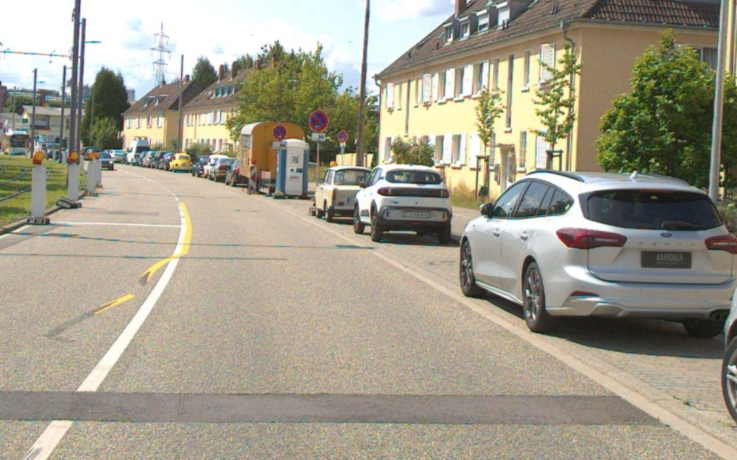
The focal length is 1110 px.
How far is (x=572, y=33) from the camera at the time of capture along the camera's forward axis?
125ft

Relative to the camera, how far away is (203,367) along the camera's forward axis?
8.32 metres

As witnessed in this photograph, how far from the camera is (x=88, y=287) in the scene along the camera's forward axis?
12.9 meters

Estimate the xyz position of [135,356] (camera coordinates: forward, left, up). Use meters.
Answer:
(8.58, 1.81, -0.94)

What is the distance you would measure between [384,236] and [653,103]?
24.3 feet

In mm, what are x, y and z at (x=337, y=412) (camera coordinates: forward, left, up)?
(6857, 194, -1064)

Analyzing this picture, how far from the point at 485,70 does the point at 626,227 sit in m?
37.7

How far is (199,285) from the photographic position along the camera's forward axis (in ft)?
44.2

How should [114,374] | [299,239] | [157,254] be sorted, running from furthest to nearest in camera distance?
[299,239] → [157,254] → [114,374]

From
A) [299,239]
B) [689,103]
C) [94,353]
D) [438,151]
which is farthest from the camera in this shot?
[438,151]

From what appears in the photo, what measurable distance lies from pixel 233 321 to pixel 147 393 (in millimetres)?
3344

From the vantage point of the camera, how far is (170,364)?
837cm

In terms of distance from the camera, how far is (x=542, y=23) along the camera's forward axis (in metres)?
41.1

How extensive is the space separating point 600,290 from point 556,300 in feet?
1.88

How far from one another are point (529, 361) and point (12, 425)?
13.9ft

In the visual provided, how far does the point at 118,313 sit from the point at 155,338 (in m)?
1.52

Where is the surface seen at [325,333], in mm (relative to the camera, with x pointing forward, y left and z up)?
(9955, 384, -884)

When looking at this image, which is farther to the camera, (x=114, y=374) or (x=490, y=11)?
(x=490, y=11)

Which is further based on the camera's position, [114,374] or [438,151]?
[438,151]

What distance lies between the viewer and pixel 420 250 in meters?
19.4

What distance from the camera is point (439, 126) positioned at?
5352 cm

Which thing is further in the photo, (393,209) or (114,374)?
(393,209)

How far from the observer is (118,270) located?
48.7 feet
